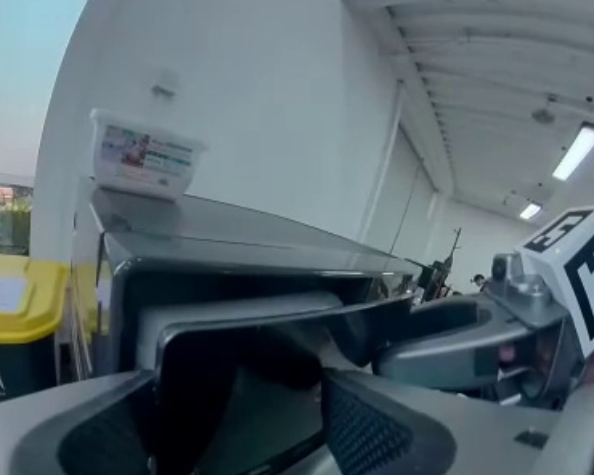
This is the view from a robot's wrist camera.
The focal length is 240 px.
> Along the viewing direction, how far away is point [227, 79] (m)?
0.912 m
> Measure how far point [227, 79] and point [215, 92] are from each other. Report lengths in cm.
8.4 cm
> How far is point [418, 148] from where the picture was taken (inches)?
133.2 in
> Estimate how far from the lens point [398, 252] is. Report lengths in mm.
4220 mm
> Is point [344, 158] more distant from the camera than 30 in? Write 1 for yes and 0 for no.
1
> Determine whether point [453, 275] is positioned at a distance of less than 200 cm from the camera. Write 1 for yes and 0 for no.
0
